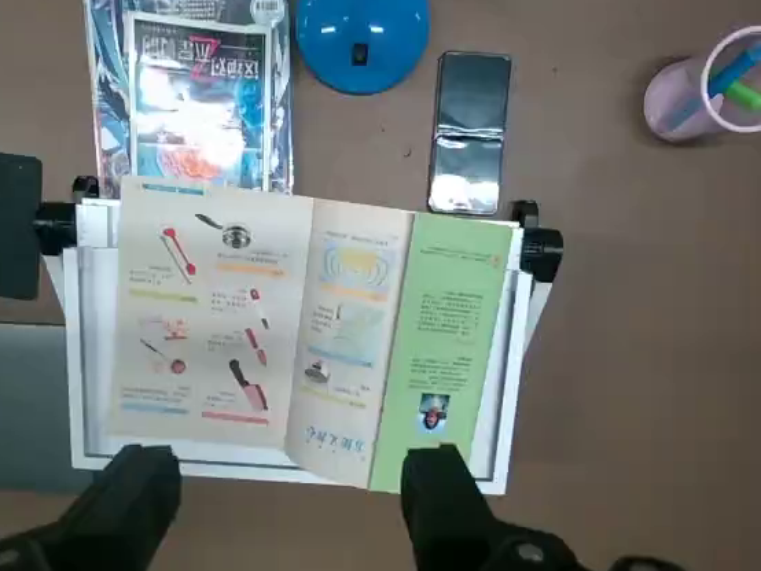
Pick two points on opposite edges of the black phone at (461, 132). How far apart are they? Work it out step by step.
True size ≈ 7.3 cm
Opposite edges: (434, 130), (502, 136)
Apparent size = sqrt((502 - 434)^2 + (136 - 130)^2) = 68 px
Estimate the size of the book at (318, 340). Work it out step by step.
True size ≈ 32.6 cm
Opposite edges: (118, 313), (485, 363)
Apparent size = sqrt((485 - 118)^2 + (363 - 313)^2) = 370 px
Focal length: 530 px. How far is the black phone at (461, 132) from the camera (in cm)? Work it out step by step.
Depth = focal length * true size / apparent size = 530 * 7.3 / 68 = 56.9 cm
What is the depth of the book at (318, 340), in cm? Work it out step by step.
Depth = focal length * true size / apparent size = 530 * 32.6 / 370 = 46.7 cm
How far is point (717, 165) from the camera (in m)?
0.568
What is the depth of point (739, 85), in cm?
48.8
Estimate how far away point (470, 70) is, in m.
0.553
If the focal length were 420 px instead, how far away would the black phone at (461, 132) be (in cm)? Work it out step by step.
Depth = focal length * true size / apparent size = 420 * 7.3 / 68 = 45.1 cm
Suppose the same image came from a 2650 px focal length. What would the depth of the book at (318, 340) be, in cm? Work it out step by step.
Depth = focal length * true size / apparent size = 2650 * 32.6 / 370 = 233.5 cm
